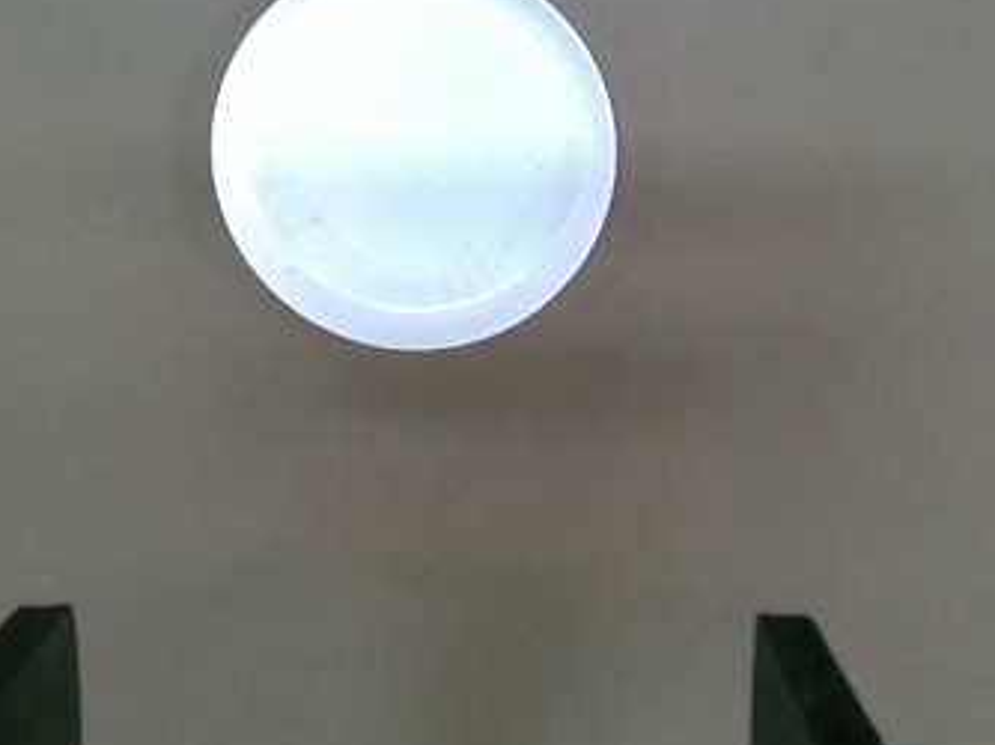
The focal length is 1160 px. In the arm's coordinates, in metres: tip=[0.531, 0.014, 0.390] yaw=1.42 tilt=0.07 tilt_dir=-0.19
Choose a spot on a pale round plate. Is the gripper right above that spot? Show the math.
Pale round plate: at (412, 135)
Spot straight below the gripper: (472, 197)
Offset right in the image ≈ -0.027 m
Offset up in the image ≈ 0.029 m
Image right, in the arm's axes = (cos(yaw), sin(yaw)) = (cos(1.42), sin(1.42)) = (0.150, 0.989)
Image up, in the arm's axes = (-sin(yaw), cos(yaw)) = (-0.989, 0.150)
Move = offset right × image right + offset up × image up = -0.027 × (0.150, 0.989) + 0.029 × (-0.989, 0.150) = (-0.033, -0.022) m
Target = tip + move = (0.531, 0.014) + (-0.033, -0.022) = (0.498, -0.008) m
Length of the move = √((-0.033)² + (-0.022)²) = 0.040 m
Lined up (within 0.02 m)? 0.040 ≥ 0.02, so no
